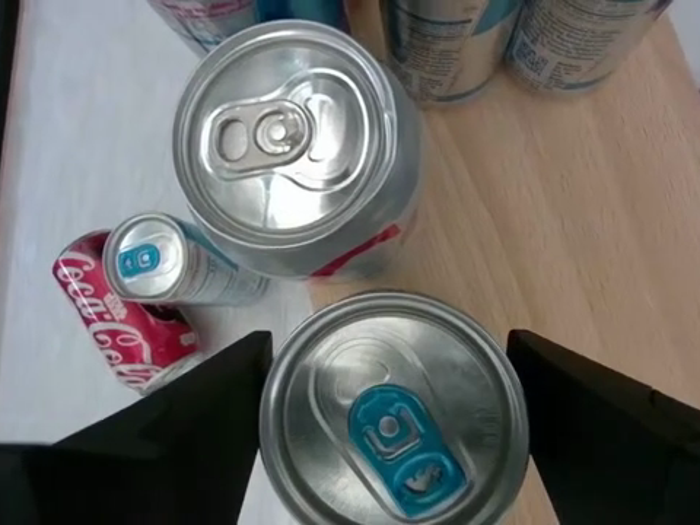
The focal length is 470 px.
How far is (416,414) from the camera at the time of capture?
89 mm

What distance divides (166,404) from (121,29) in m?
0.46

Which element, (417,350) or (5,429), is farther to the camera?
(5,429)

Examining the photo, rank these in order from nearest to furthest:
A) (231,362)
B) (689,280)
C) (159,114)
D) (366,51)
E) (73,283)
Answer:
(231,362) → (366,51) → (689,280) → (73,283) → (159,114)

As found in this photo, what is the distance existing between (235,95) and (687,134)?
0.20 metres

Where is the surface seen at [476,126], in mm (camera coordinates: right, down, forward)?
(59, -64, 224)

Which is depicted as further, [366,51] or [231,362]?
[366,51]

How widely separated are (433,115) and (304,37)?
12.9cm

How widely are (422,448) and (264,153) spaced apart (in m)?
0.07

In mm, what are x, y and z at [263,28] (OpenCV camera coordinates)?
(-21, -55, 111)

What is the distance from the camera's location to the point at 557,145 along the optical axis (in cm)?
21.9

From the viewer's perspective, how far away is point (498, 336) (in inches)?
8.52

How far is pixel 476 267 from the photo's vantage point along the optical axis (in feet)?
0.72

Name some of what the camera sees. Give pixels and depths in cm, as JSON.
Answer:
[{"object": "red cola can", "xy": [110, 315], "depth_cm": 33.0}, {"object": "silver-and-blue can", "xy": [397, 416], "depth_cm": 8.9}, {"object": "slim can", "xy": [150, 261], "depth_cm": 25.6}, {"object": "larger silver can", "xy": [286, 139], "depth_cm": 10.9}]

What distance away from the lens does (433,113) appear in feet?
0.75

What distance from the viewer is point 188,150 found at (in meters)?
0.11

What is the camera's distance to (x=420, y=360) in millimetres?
91

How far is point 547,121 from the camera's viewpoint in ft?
0.72
